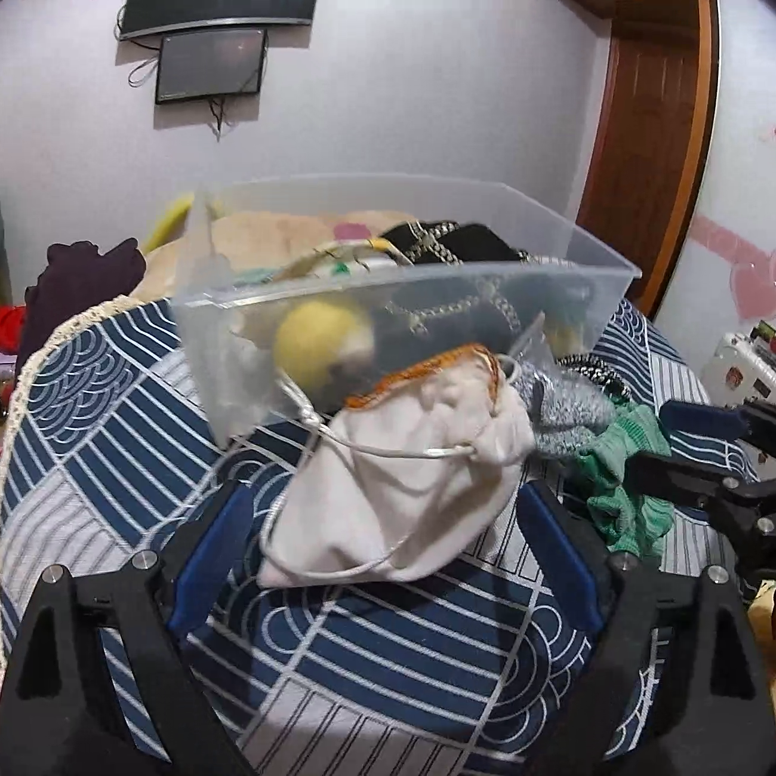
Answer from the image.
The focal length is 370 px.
- Which one's nearer, the yellow ball at (320, 335) or the white drawstring pouch at (416, 467)? Format: JSON
- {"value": "white drawstring pouch"}
- Could you tell me the width of the yellow ball at (320, 335) in centimeters? Format: JSON
- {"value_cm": 3.9}
- What depth does the camera see the green knit cloth at (635, 523) at in centimeters? Format: JSON
- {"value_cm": 12.3}
